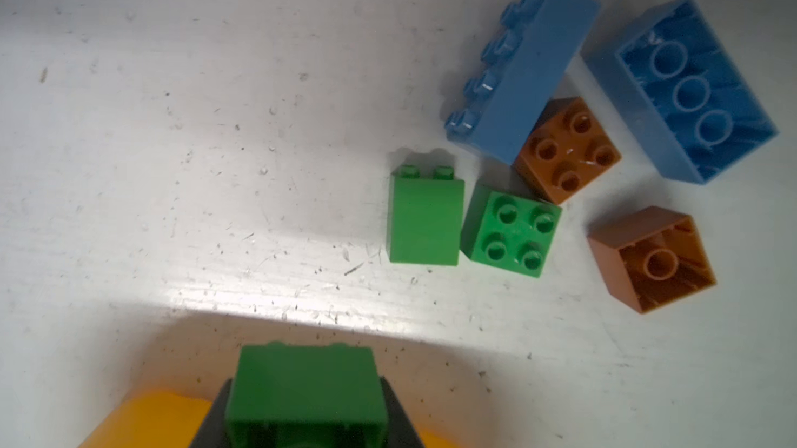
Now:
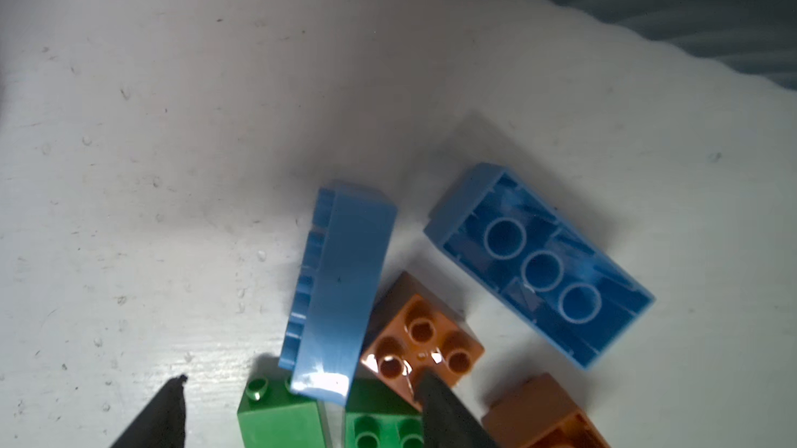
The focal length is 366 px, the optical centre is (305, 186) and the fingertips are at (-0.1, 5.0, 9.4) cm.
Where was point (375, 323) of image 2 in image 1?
[546, 111]
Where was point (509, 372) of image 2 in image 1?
[614, 207]
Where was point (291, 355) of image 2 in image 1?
[472, 119]
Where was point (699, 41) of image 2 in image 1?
out of view
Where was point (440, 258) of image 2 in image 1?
[591, 87]
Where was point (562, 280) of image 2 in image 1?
[705, 104]
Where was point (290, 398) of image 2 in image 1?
[439, 177]
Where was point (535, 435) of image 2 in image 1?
[646, 234]
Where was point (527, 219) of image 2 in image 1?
[691, 45]
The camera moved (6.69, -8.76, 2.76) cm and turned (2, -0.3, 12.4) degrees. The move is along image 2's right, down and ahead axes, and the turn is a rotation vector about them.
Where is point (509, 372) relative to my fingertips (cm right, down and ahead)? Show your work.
Match in image 1: (614, 207)
Lens distortion: small
With the camera's turn undone = (614, 207) rotated by (-2, 0.3, -12.4) degrees = (616, 152)
Disparity in y = 152 - 372 = -220 px
Pixels from centre = 152 - 186 = -34 px
Depth = (focal length * move down - pixels from centre * move ahead) / disparity = (366 * (-8.76) - (-34) * 2.76) / (-220) = (-3206.16 - (-93.84)) / (-220) = -3112.32 / (-220) = 14.1 cm
Right of the camera: about 7.8 cm
Down from the camera: about 6.8 cm
Offset = (right, down, depth) - fingertips = (7.8, 6.8, 14.1) - (-0.1, 5.0, 9.4) = (7.9, 1.8, 4.7) cm
Between the fingers? no
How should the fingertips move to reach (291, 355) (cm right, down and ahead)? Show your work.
Match in image 1: (472, 119)
Lens distortion: small
With the camera's turn undone = (472, 119) rotated by (-2, 0.3, -12.4) degrees = (456, 98)
Disparity in y = 98 - 355 = -257 px
Pixels from centre = 98 - 186 = -88 px
Depth = (focal length * move down - pixels from centre * move ahead) / disparity = (366 * (-8.76) - (-88) * 2.76) / (-257) = (-3206.16 - (-242.88)) / (-257) = -2963.28 / (-257) = 11.5 cm
Right of the camera: about -0.4 cm
Down from the camera: about 5.0 cm
Offset = (right, down, depth) - fingertips = (-0.4, 5.0, 11.5) - (-0.1, 5.0, 9.4) = (-0.3, 0.0, 2.1) cm
Between the fingers? no
